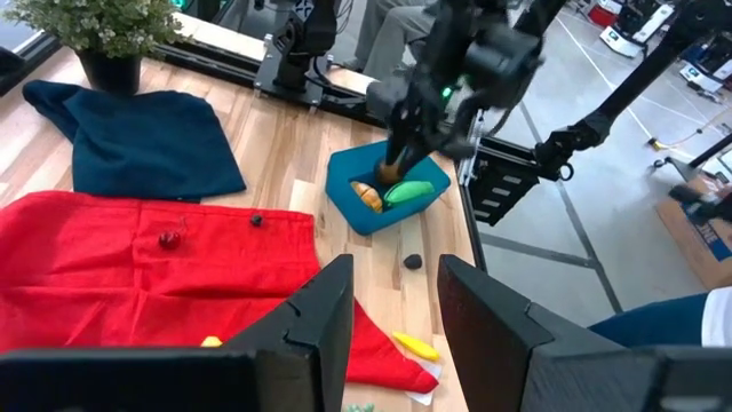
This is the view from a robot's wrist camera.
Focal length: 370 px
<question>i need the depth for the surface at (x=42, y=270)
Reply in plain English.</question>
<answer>I'd say 0.386m.</answer>
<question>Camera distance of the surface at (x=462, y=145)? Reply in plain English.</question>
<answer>About 0.467m.</answer>
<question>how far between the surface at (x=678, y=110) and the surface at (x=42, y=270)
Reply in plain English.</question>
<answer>It's about 5.986m.</answer>
